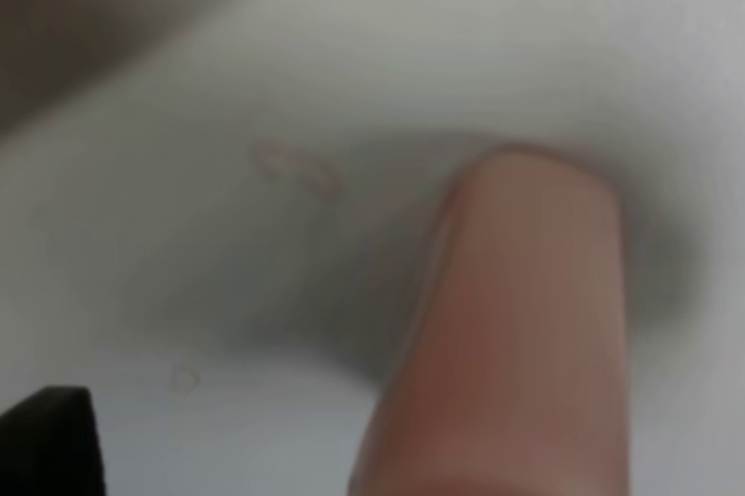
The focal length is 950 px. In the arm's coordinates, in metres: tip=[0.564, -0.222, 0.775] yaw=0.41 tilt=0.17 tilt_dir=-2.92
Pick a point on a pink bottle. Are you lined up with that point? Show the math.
Pink bottle: at (506, 377)
Where the gripper would land: (536, 295)
Error right in the picture ≈ 0.001 m
Error up in the picture ≈ 0.020 m (as if seen from straight overhead; perspective puts the point's pixel below the landing spot)
Picture right, in the arm's axes = (cos(yaw), sin(yaw)) = (cos(0.41), sin(0.41)) = (0.917, 0.399)
Picture up, in the arm's axes = (-sin(yaw), cos(yaw)) = (-0.399, 0.917)
Move = error right × picture right + error up × picture up = 0.001 × (0.917, 0.399) + 0.020 × (-0.399, 0.917) = (-0.007, 0.019) m
Goal = tip + move = (0.564, -0.222) + (-0.007, 0.019) = (0.557, -0.203) m
Length of the move = √((-0.007)² + 0.019²) = 0.02025 m
Lined up (within 0.02 m)? 0.02025 ≥ 0.02, so no
